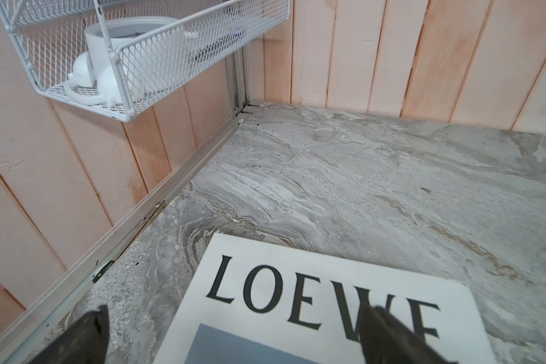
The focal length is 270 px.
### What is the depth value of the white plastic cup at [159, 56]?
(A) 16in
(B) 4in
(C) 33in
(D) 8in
D

